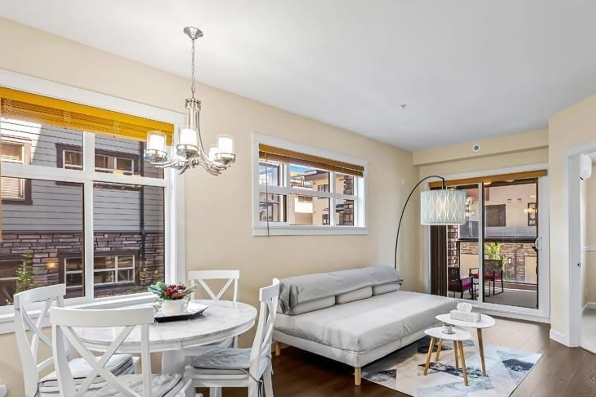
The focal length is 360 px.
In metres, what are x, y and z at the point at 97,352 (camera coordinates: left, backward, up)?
(1.22, -2.33, -0.98)

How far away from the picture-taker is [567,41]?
254 centimetres

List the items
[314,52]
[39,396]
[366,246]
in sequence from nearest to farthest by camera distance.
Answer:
[39,396] < [314,52] < [366,246]

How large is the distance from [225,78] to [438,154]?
12.0 ft

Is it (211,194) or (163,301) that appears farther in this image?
(211,194)

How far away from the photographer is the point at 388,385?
2.83 meters

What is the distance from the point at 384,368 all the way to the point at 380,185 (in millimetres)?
2824

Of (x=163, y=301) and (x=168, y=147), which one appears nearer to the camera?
(x=163, y=301)

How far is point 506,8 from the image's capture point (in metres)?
2.24

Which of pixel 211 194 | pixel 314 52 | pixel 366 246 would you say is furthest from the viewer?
pixel 366 246

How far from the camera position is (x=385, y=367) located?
3.24 m

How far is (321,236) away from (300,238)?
0.37 meters

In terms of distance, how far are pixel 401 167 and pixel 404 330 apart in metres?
3.10

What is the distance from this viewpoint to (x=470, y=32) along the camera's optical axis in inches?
99.2

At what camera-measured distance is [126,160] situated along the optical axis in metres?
3.27

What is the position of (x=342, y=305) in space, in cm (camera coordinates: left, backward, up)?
(-53, -397, -123)

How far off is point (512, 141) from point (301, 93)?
124 inches

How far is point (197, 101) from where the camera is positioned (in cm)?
299

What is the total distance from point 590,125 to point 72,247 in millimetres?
4782

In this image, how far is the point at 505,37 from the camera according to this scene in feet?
8.35

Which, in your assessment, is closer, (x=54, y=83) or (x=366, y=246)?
(x=54, y=83)

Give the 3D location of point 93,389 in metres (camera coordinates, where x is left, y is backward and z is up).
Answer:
(1.10, -2.04, -1.06)

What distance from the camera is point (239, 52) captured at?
301 cm
